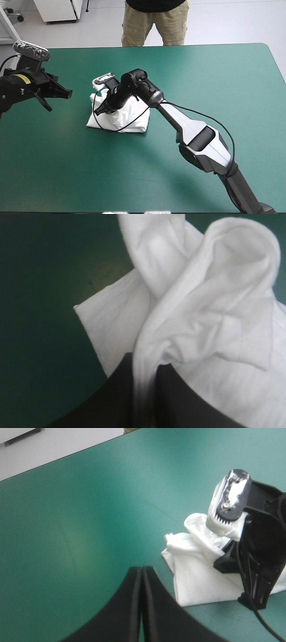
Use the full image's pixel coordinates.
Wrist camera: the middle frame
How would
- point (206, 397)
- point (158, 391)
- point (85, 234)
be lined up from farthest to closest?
point (85, 234) > point (206, 397) > point (158, 391)

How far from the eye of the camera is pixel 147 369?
0.343 ft

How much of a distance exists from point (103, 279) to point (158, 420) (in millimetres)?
124

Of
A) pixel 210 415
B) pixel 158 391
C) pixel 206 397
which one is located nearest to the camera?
pixel 210 415

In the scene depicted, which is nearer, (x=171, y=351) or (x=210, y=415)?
(x=210, y=415)

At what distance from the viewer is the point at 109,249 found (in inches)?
7.38

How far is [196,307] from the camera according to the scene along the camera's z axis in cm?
12.2

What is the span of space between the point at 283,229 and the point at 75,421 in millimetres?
181

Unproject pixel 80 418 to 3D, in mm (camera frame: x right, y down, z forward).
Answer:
(-17, 30, 63)

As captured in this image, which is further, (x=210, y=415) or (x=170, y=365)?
(x=170, y=365)

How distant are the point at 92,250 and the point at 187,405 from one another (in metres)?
0.157

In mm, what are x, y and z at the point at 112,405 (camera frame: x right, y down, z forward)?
(-10, 30, 71)

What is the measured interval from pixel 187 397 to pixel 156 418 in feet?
0.102

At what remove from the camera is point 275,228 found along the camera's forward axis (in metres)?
0.164

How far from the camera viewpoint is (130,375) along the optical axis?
0.093 m

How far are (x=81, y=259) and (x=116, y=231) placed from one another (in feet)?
0.129

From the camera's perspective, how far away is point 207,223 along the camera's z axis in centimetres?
17.4

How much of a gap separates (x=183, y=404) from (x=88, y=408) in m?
0.031

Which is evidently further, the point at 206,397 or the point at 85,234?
the point at 85,234

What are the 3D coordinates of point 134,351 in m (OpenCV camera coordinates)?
(-0.004, 0.020, 0.108)

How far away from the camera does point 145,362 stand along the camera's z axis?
105 millimetres

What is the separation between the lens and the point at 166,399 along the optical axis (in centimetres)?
7.5

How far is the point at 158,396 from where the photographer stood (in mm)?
92
